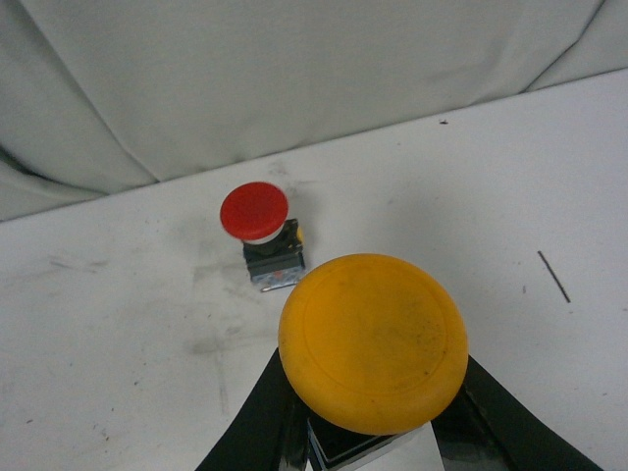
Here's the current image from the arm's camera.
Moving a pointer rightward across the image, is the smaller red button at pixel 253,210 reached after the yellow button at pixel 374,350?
No

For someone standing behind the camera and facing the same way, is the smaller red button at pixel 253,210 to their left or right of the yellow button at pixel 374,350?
Left

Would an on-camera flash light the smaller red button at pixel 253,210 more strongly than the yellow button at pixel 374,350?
No

